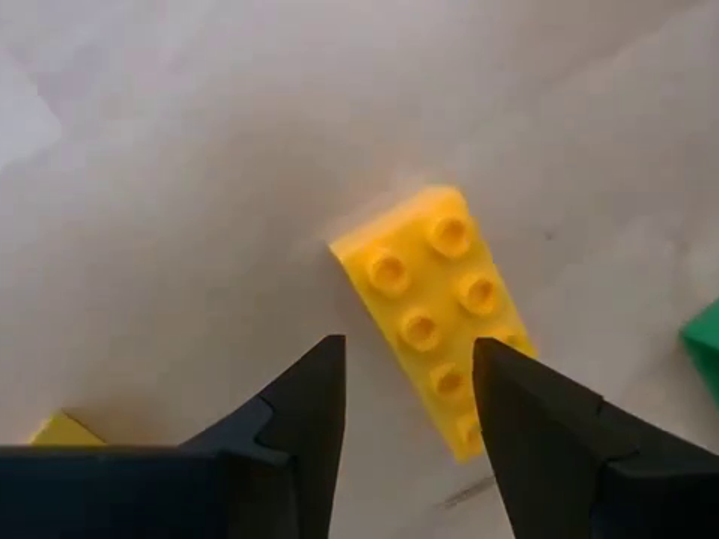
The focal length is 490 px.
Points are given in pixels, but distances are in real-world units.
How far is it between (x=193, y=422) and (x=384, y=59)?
107mm

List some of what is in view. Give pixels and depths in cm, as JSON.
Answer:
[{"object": "yellow two-by-four brick", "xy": [439, 306], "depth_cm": 11.4}]

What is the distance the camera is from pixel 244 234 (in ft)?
0.401

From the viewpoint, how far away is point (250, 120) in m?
0.117

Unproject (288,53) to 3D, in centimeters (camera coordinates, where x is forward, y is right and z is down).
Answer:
(11.5, -1.7, -5.2)

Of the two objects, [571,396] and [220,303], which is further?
[220,303]

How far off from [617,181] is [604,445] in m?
0.106

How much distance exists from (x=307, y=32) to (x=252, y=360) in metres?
0.084

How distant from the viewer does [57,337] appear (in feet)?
0.385

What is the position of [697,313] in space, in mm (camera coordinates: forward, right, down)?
(160, 111, 15)

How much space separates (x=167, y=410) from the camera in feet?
0.418

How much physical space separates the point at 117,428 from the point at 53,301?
0.037 m

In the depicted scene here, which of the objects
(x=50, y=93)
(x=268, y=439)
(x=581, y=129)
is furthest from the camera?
(x=581, y=129)

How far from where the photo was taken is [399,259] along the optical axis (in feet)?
0.357

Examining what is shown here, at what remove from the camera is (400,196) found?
0.129 meters

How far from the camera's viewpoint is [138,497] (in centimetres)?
3.6

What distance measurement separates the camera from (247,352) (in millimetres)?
129

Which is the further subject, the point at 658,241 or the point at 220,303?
the point at 658,241
